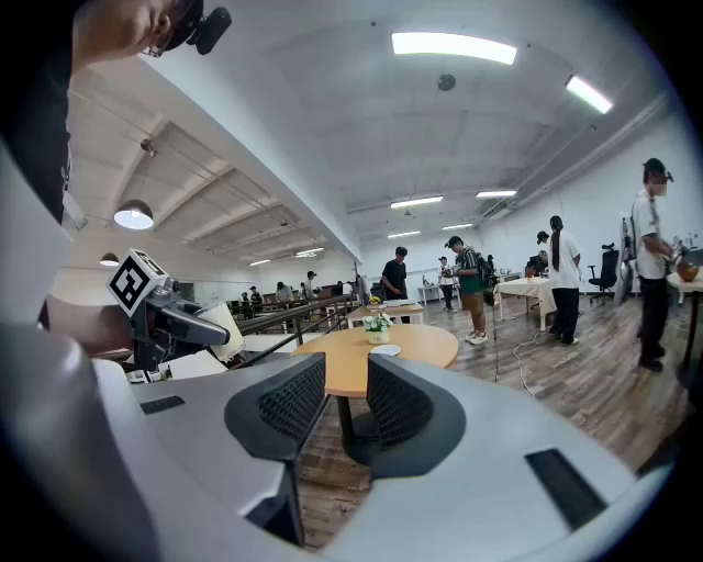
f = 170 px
Q1. What's the camera's distance to point (401, 221)? Answer in a sentence.
A1. It's roughly 592 cm from the lens.

Q2. What's the camera's distance to point (410, 130)? Answer in a sentence.
A2. It's roughly 223 cm from the lens.

Q3. What's the camera's distance to point (367, 308)? Answer in a sentence.
A3. It's roughly 239 cm from the lens.

Q4. What's the camera's distance to point (369, 266)? Answer in a sentence.
A4. It's roughly 620 cm from the lens.

